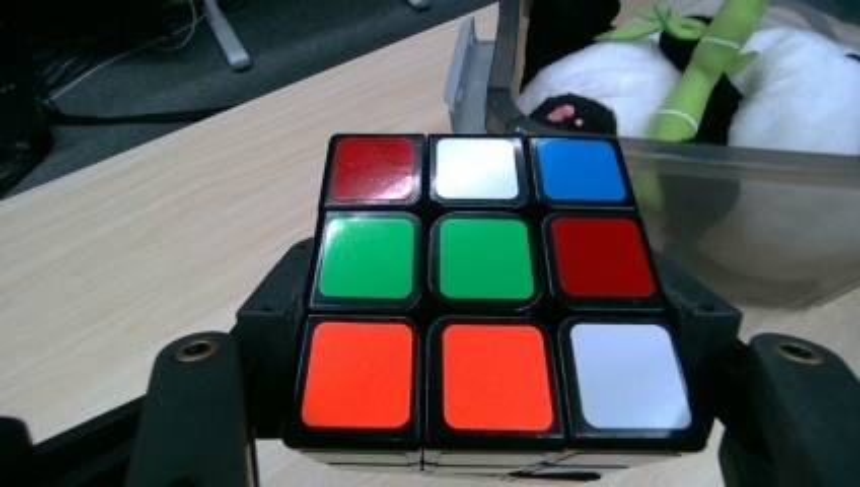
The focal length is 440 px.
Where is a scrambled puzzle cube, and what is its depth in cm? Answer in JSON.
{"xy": [487, 291], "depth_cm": 7.4}
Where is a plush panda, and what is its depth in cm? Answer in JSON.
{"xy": [769, 92], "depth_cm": 20.6}
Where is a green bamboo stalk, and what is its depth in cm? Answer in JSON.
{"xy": [700, 70], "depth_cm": 20.4}
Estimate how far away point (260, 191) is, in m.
0.341
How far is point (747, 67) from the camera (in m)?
0.219
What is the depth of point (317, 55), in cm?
159.4
